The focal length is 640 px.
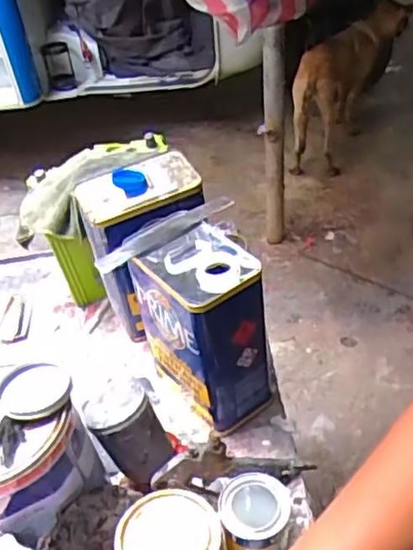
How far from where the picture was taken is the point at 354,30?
99.41 inches

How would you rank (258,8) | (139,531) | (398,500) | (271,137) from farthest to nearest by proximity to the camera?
(271,137) > (258,8) > (139,531) > (398,500)

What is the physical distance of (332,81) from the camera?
256.2 cm

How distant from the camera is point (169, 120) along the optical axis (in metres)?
2.840

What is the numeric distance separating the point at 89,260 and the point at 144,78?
1.779m

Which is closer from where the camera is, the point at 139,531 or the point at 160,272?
the point at 139,531

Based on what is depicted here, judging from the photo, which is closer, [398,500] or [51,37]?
[398,500]

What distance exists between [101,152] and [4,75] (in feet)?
5.598

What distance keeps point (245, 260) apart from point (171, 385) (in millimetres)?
266

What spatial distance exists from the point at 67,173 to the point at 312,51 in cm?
163.8

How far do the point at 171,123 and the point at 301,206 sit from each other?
74.2 cm

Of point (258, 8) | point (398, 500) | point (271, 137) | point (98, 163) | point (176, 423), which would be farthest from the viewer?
point (271, 137)

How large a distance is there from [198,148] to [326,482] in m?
1.771

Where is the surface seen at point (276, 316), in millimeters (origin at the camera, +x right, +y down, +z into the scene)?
(229, 138, 2077)

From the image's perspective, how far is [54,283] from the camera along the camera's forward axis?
115.3cm

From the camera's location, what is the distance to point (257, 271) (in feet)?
2.387

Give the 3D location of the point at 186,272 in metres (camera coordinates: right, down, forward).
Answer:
(-0.024, -0.002, 0.763)

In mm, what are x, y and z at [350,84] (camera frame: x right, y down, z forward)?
(593, -781, 2698)

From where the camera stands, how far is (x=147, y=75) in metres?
2.673

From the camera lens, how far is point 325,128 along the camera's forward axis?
2.706m

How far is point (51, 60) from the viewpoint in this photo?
259.0cm

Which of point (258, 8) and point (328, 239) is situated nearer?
point (258, 8)

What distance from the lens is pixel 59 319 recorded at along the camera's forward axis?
1.097m
